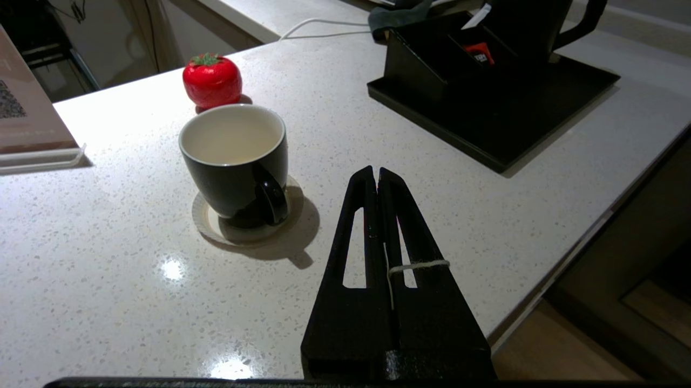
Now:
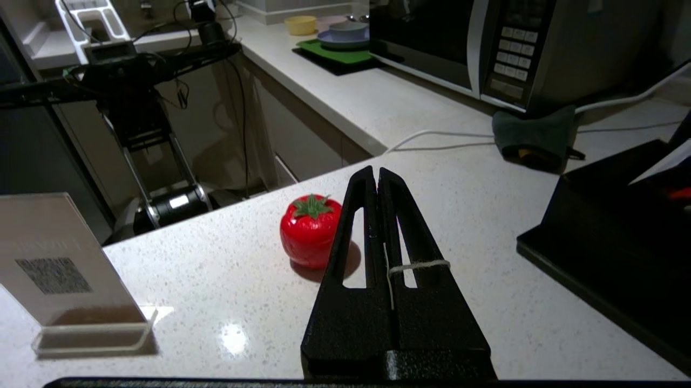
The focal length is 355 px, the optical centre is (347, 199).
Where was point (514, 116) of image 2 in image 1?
[385, 9]
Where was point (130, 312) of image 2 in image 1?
[63, 137]
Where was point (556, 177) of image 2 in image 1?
hidden
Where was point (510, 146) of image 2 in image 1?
[378, 29]
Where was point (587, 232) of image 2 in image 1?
[407, 69]
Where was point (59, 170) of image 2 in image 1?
out of view
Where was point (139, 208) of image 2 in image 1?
hidden
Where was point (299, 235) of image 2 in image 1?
[198, 79]
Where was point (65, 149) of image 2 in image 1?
out of view
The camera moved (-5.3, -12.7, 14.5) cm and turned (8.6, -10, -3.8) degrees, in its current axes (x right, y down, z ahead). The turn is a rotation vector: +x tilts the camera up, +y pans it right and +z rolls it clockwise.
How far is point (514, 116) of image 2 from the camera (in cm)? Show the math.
In image 1: (385, 9)
Lens distortion: small
Corrected for the turn = (385, 9) rotated by (-8.6, 10, 3.8) degrees = (456, 72)
Parallax in x = 456 - 514 = -58 px
Pixels from centre = 456 - 347 = 109 px
Depth = (focal length * move right - pixels from centre * move ahead) / parallax = (355 * (-5.3) - 109 * 14.5) / (-58) = (-1881.5 - 1580.5) / (-58) = -3462 / (-58) = 59.7 cm
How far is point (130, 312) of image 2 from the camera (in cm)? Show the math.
In image 1: (63, 137)
Lens distortion: small
Corrected for the turn = (63, 137) rotated by (-8.6, 10, 3.8) degrees = (159, 180)
Parallax in y = 180 - 312 = -132 px
Pixels from centre = 180 - 199 = -19 px
Depth = (focal length * move down - pixels from centre * move ahead) / parallax = (355 * (-12.7) - (-19) * 14.5) / (-132) = (-4508.5 - (-275.5)) / (-132) = -4233 / (-132) = 32.1 cm
